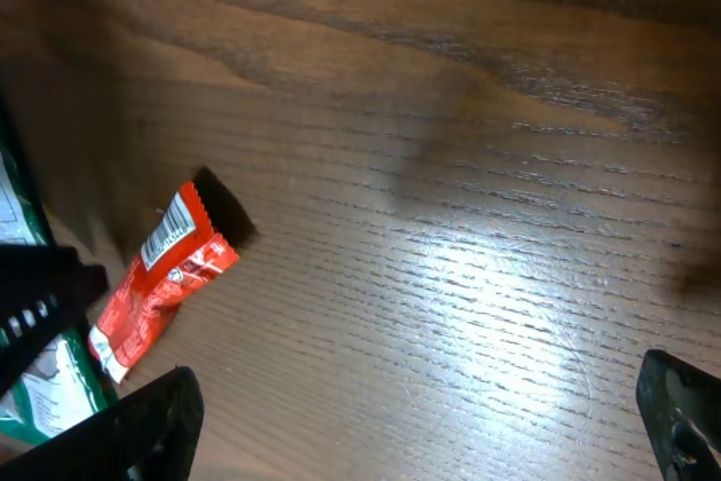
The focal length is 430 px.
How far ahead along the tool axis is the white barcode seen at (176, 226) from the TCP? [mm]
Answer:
78 mm
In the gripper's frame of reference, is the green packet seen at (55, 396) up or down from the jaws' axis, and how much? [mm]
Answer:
down 117 mm
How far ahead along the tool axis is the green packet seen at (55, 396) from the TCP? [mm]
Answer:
116 mm
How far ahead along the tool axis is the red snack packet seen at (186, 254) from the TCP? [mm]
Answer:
73 mm
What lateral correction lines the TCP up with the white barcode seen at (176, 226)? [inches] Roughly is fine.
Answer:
left 3 in
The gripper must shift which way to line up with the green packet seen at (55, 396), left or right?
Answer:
left
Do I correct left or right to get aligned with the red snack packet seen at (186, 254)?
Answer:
left
